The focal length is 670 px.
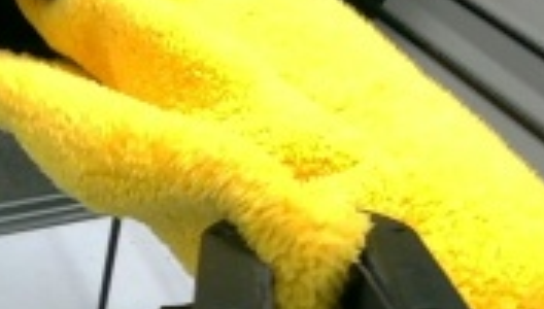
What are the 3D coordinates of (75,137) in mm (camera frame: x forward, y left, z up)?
(121, 36, 3)

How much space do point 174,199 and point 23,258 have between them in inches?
14.55

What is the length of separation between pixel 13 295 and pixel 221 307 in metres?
0.383

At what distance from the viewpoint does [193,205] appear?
109mm

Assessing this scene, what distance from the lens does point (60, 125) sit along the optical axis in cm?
12.5

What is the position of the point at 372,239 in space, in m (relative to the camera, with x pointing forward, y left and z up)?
(0.094, -0.014, -0.012)

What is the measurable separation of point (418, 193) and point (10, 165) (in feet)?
4.827

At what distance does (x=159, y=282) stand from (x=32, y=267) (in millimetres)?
86

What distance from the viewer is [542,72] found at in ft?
4.659

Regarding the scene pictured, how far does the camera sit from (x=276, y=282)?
0.092 m

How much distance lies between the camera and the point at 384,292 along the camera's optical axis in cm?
8.1

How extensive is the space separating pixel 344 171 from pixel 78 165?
50mm

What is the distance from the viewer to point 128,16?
0.159 m

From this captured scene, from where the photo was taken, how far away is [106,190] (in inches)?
4.74

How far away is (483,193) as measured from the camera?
0.390ft

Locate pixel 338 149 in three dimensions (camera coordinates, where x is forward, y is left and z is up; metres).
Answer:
(0.137, -0.013, 0.001)

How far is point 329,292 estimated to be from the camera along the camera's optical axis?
0.092m
